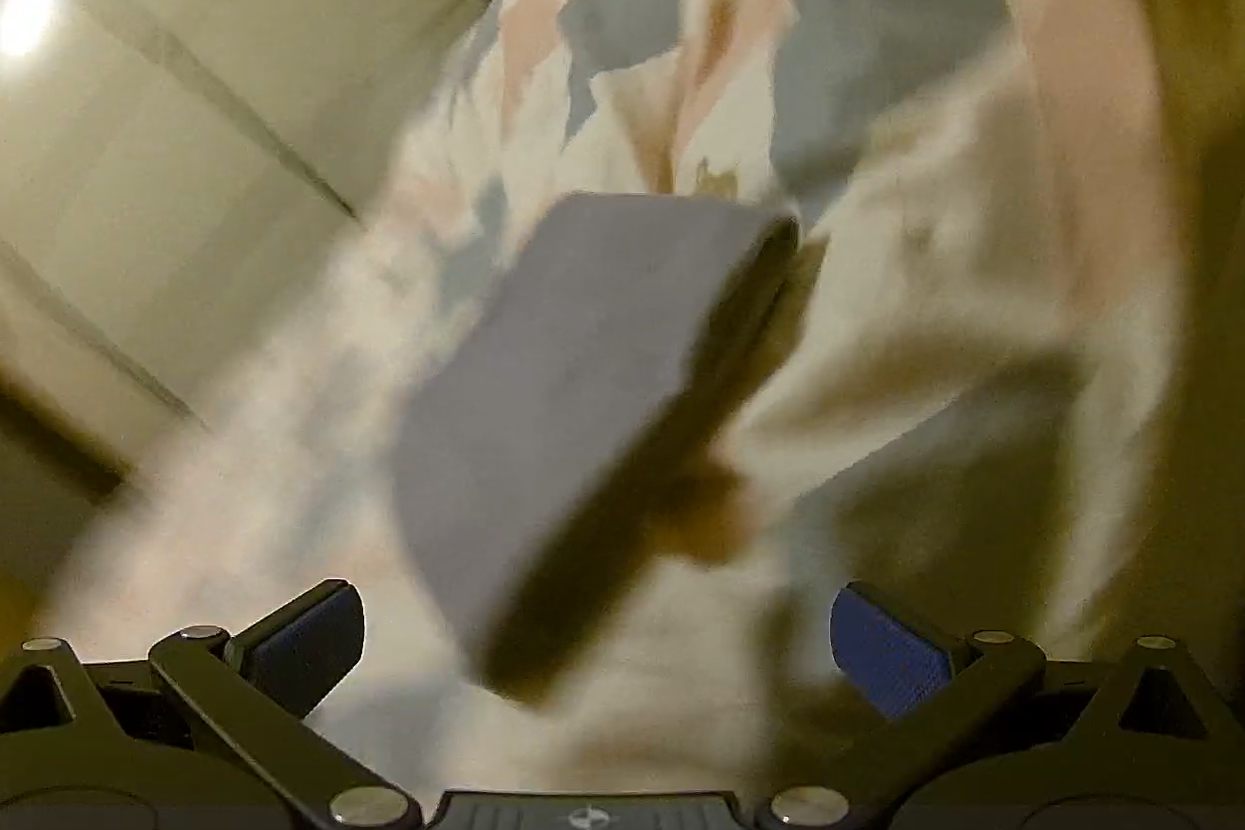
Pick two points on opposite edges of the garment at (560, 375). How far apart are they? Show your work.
Physical span ≈ 19.9 cm
Endpoints: (419, 581), (684, 198)
Span in the image = sqrt((684 - 419)^2 + (581 - 198)^2) = 466 px
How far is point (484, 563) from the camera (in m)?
0.273
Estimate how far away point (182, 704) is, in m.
0.071
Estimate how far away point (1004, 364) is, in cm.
22.2
